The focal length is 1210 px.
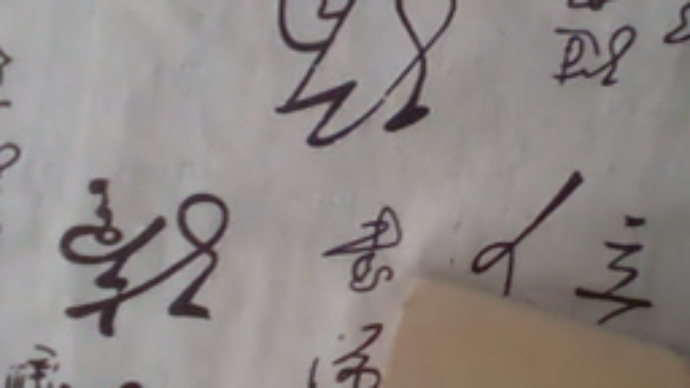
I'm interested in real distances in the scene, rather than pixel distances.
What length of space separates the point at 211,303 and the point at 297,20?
0.07 meters

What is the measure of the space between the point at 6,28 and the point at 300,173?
0.268 ft

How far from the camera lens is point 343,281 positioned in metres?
0.31

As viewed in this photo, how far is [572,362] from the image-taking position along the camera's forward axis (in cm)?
24.2

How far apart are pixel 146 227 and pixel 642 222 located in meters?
0.12

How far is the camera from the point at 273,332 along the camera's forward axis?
30.8 centimetres

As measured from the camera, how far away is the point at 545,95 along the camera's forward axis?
0.992 feet

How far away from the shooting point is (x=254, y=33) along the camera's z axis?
31.1 centimetres

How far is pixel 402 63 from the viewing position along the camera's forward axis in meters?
0.31

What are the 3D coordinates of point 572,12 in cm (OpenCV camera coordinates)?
(5.7, -4.5, 30.2)

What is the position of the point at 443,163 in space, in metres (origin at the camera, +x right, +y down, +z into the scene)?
(0.025, -0.008, 0.305)

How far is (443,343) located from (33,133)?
0.13 meters

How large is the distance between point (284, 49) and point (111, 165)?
0.172ft

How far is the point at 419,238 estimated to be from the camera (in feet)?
1.00

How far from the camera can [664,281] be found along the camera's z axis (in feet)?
0.98

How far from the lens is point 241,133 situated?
0.31 metres

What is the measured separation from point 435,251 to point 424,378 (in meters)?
0.06

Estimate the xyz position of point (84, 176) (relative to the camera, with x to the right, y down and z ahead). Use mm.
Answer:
(-65, -4, 315)
